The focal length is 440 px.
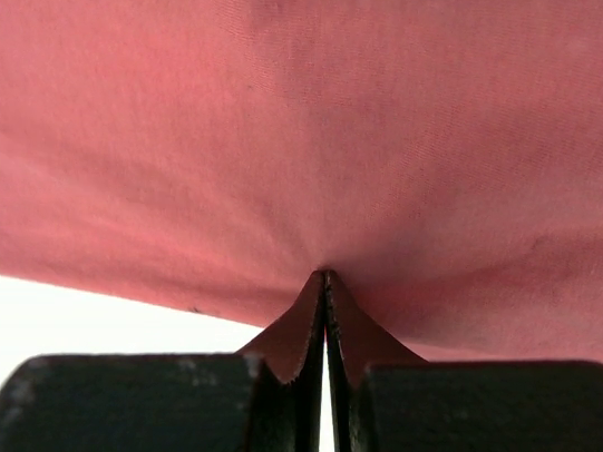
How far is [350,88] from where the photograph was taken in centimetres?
10.8

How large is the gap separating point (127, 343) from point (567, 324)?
179mm

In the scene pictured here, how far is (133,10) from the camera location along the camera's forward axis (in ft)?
0.375

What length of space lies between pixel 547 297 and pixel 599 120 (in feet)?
0.171

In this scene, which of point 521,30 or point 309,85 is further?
point 309,85

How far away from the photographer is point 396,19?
0.318ft

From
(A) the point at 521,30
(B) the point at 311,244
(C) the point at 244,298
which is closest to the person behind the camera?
(A) the point at 521,30

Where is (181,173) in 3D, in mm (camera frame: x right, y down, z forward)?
(-37, -17, 139)

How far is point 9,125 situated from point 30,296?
0.301ft

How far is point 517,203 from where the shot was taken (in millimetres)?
109

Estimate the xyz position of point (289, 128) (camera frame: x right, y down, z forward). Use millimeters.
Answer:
(-3, -26, 119)

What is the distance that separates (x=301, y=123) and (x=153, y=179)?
0.185ft

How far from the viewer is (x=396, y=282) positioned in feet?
0.449

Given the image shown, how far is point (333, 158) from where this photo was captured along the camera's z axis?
0.393 ft

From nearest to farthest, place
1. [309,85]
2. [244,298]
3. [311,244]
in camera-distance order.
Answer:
[309,85]
[311,244]
[244,298]

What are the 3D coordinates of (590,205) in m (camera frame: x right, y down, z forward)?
(0.072, -0.005, 0.104)

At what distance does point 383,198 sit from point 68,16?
9.9 centimetres

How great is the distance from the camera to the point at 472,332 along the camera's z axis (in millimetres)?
137

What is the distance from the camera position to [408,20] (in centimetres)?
9.6

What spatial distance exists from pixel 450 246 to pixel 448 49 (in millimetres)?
54

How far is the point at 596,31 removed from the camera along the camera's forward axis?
86 mm

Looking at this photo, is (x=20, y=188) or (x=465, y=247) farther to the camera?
(x=20, y=188)

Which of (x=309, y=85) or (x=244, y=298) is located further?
(x=244, y=298)
